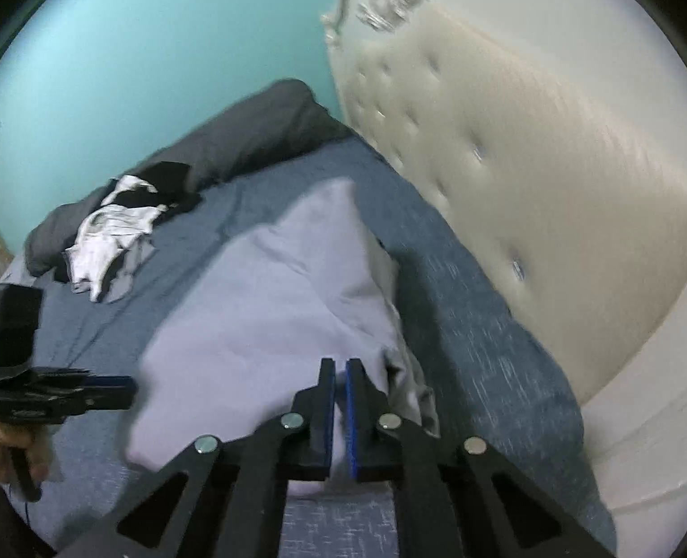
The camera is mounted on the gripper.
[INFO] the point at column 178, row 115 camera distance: 907 mm.
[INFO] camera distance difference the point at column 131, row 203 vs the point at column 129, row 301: 279 mm.
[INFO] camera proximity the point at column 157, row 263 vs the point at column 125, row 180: The point at column 157, row 263.
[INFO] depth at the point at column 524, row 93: 154 mm.
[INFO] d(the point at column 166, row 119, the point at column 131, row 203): 472 mm.
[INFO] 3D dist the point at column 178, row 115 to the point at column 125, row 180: 393 mm.
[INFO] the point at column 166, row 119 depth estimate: 896 mm.
